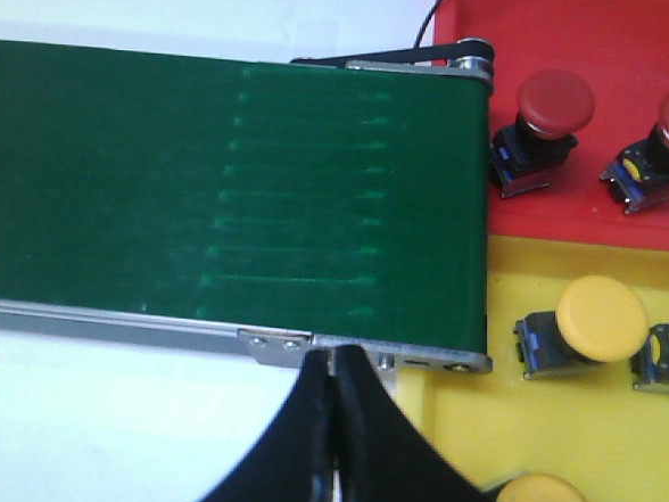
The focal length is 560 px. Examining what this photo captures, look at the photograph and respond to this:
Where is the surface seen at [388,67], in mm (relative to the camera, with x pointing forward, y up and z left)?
(307, 101, -30)

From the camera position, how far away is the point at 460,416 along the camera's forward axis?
304 mm

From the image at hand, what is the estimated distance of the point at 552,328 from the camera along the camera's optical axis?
0.278 metres

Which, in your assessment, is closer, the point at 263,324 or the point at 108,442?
the point at 263,324

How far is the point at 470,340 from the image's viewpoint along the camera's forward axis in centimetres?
25.0

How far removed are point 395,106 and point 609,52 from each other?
19.8 cm

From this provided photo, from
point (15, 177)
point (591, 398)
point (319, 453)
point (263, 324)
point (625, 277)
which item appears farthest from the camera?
point (625, 277)

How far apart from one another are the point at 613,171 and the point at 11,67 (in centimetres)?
34.9

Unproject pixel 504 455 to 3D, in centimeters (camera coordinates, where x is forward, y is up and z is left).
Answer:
(29.6, -10.6, -8.8)

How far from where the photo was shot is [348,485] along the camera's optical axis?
0.082m

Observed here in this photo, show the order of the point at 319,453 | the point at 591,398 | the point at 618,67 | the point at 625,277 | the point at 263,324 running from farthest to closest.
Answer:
1. the point at 618,67
2. the point at 625,277
3. the point at 591,398
4. the point at 263,324
5. the point at 319,453

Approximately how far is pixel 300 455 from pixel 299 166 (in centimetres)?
22.3

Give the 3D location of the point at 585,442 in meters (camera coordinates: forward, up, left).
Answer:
(0.298, -0.099, -0.131)

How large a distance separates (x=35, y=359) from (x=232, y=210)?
0.151 metres

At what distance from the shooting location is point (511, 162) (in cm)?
32.4

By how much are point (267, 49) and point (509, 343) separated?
0.843ft

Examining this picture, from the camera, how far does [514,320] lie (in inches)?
12.81

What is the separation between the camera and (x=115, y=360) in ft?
1.052

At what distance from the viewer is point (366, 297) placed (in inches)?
10.21

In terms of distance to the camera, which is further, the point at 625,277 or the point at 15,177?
the point at 625,277

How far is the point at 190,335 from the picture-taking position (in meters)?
0.265

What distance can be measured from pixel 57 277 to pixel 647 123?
366 millimetres

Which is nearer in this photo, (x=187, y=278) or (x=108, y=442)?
(x=187, y=278)
